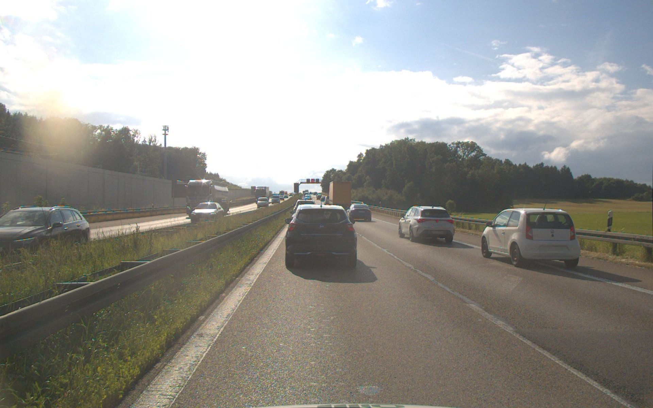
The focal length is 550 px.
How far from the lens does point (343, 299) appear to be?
28.9ft

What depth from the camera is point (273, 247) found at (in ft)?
62.1

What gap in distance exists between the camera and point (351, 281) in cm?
1096

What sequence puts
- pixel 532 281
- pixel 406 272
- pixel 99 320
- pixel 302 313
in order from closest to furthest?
1. pixel 99 320
2. pixel 302 313
3. pixel 532 281
4. pixel 406 272

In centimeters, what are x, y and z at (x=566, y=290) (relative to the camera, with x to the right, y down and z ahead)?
(432, 157, 1011)

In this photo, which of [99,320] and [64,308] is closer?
[64,308]

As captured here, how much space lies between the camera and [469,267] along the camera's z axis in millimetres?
13761

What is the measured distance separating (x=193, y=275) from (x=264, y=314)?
85.3 inches

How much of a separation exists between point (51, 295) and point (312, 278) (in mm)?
6839

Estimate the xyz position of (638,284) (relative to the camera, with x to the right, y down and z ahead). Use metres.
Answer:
(6.22, 1.62, 11.13)

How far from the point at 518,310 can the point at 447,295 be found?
1529 millimetres

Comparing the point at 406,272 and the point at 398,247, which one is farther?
the point at 398,247

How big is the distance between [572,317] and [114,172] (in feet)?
233

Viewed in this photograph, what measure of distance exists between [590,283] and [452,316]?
5055 millimetres

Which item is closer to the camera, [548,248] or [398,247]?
[548,248]

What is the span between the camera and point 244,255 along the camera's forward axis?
14.3 meters

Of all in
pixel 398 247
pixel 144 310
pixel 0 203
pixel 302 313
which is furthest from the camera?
pixel 0 203

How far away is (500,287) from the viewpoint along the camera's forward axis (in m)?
10.5

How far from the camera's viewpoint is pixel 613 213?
17340 millimetres

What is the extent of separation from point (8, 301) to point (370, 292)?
20.0ft

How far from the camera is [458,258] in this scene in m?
15.8

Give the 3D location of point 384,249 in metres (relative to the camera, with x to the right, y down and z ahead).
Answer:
(1.81, 1.58, 18.76)

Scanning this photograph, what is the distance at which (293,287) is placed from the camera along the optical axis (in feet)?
33.1
